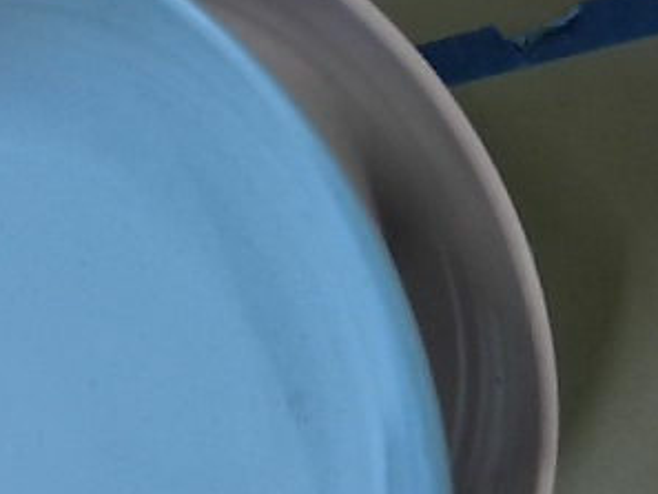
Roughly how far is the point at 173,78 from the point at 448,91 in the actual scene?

5.3 cm

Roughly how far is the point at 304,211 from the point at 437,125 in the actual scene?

3.5 cm

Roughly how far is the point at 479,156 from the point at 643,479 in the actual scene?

7.6 cm

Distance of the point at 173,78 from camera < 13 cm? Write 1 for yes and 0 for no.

0

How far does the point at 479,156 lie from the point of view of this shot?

19.7 cm

